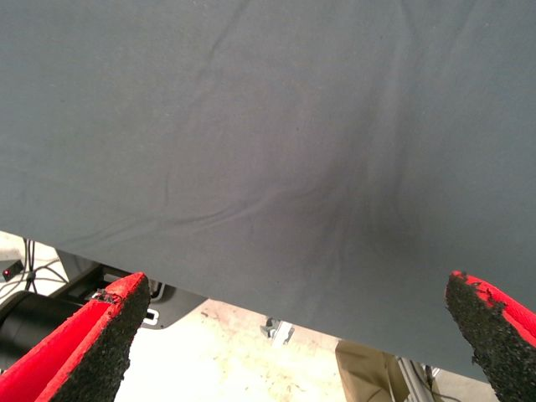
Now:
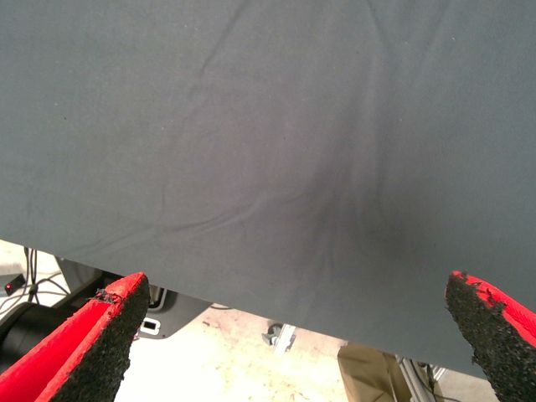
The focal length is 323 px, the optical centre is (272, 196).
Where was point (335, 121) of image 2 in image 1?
[353, 112]
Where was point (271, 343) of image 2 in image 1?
[269, 336]
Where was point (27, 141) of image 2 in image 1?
[21, 125]
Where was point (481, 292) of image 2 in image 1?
on the gripper
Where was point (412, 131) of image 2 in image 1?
[435, 124]
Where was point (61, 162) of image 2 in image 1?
[58, 148]
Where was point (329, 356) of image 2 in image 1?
[327, 350]
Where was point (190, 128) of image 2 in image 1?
[197, 115]
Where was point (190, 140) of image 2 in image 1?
[196, 128]
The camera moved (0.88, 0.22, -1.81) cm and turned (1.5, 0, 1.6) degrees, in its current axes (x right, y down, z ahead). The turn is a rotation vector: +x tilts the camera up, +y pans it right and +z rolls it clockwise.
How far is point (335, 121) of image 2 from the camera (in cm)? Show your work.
Match in image 1: (353, 112)
Lens distortion: small
With the camera's turn undone = (353, 112) rotated by (-1.5, 0, -1.6) degrees = (350, 119)
Shift in x = 350 - 335 = 15 px
Pixels from centre = 350 - 272 = 78 px
Depth = (focal length * move right - pixels from centre * move ahead) / shift = (323 * 0.88 - 78 * (-1.81)) / 15 = (284.24 - (-141.18)) / 15 = 425.42 / 15 = 28.4 cm
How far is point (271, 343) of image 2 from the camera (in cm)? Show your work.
Match in image 1: (269, 336)
Lens distortion: small
With the camera's turn undone = (269, 336) rotated by (-1.5, 0, -1.6) degrees = (273, 346)
Shift in y = 346 - 343 = 3 px, too small to triangulate
Depth by eye: about 132.8 cm
